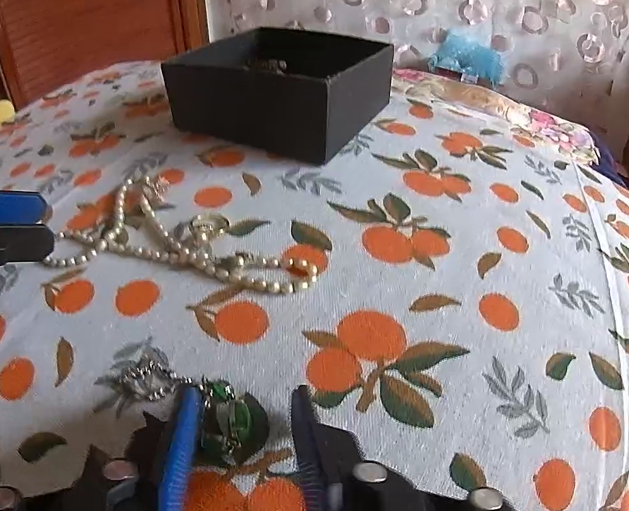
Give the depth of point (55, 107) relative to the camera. 0.346 meters
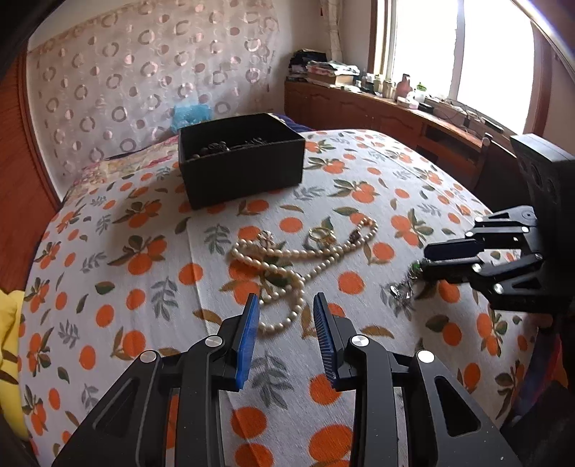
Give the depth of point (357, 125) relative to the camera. 1.386 meters
